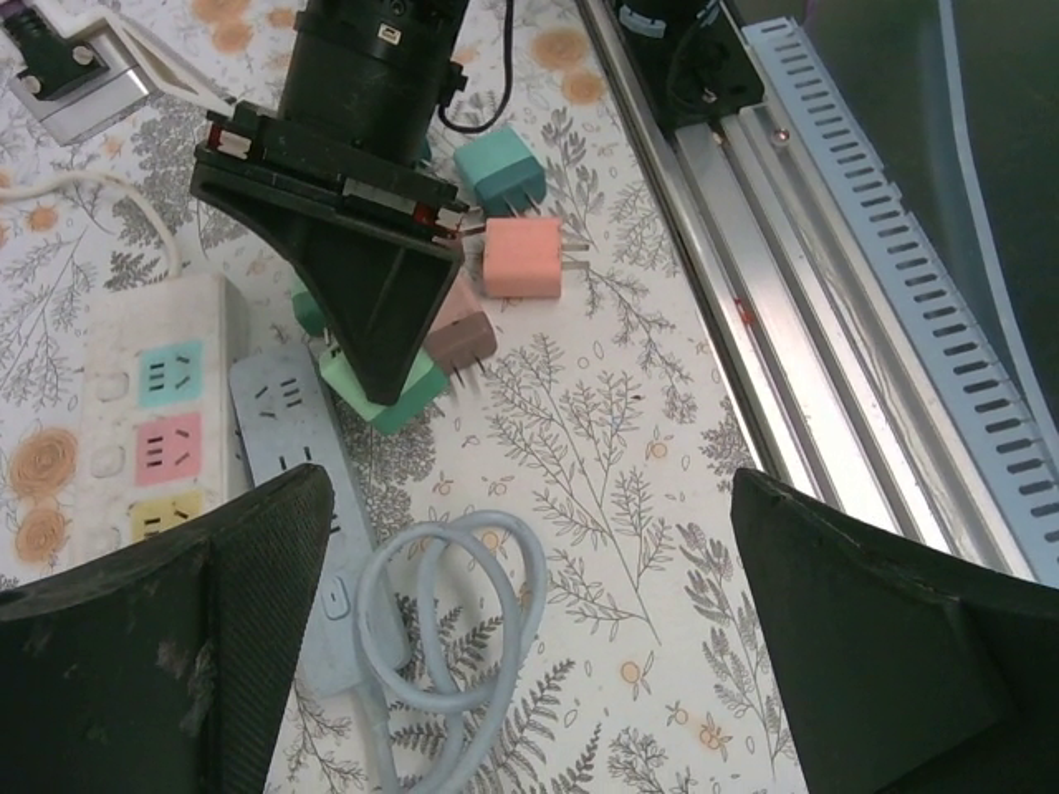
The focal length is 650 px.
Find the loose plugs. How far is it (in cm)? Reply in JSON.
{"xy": [527, 257], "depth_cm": 35.0}
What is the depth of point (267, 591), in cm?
11.3
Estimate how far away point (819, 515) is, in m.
0.108
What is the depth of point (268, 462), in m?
0.316
